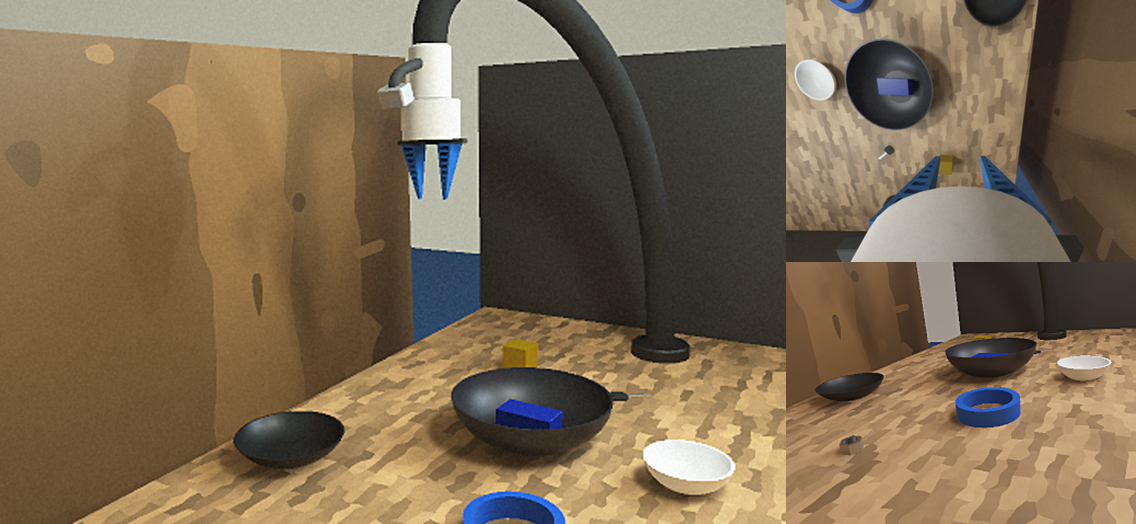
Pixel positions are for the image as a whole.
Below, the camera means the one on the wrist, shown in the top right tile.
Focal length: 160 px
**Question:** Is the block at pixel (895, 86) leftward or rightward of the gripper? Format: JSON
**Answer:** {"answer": "left"}

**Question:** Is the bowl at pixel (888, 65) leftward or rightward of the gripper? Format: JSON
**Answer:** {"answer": "left"}

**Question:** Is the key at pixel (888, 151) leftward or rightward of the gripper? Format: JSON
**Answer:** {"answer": "left"}

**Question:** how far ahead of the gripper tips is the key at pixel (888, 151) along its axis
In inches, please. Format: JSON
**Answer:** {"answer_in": 11.1}

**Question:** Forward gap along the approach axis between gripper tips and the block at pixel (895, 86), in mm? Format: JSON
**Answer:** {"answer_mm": 254}

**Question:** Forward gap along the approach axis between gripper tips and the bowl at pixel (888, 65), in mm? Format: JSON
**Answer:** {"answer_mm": 290}

